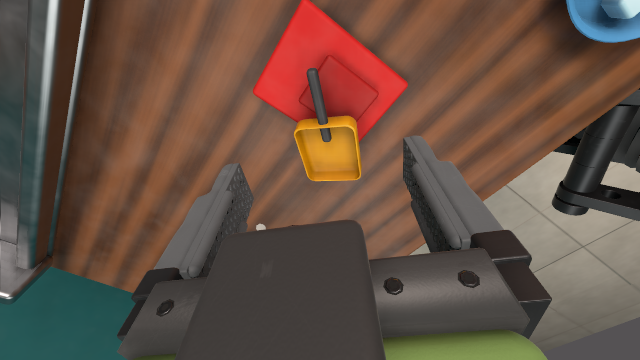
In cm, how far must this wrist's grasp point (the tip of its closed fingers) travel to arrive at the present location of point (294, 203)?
25.1

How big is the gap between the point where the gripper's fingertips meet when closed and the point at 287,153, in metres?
0.20

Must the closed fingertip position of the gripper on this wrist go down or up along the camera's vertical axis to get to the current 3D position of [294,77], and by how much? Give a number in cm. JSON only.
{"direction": "up", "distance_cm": 10.5}

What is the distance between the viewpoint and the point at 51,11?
220 millimetres

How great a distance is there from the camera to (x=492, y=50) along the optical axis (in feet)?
0.91

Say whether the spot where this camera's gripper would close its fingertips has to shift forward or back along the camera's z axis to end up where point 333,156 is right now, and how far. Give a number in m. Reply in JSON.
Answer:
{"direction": "forward", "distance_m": 0.181}

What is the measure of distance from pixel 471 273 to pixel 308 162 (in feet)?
0.95

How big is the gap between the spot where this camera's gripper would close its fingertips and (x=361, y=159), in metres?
0.21

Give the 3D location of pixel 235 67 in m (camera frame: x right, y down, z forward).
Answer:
(-0.093, -0.124, 0.290)

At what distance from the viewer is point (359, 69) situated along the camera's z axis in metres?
0.28

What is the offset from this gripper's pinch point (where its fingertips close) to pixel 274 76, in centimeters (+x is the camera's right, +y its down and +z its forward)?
(-5.1, -10.6, 12.6)

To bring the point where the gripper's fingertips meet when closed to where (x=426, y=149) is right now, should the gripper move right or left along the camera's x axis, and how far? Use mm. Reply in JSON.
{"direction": "right", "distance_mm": 51}

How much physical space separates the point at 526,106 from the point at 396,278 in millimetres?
352

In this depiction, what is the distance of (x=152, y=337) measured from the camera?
0.214ft

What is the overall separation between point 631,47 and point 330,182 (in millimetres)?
357

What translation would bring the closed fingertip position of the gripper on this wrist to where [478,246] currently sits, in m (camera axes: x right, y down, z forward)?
(0.047, 0.026, -0.078)

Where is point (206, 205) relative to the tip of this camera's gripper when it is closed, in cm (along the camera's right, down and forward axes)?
(-5.5, 1.8, -3.5)

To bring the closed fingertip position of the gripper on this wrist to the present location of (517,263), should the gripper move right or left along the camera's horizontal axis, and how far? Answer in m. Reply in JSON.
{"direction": "right", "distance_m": 0.054}

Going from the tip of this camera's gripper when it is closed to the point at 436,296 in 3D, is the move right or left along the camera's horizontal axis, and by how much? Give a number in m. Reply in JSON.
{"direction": "right", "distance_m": 0.025}

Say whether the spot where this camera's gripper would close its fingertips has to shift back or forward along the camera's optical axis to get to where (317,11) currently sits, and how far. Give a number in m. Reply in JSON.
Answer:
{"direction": "forward", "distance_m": 0.092}
